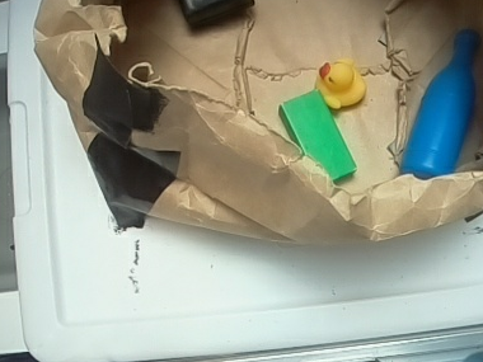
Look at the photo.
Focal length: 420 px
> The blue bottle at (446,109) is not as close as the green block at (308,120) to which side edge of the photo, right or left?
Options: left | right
left
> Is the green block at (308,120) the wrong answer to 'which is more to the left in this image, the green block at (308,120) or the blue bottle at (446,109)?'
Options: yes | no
no
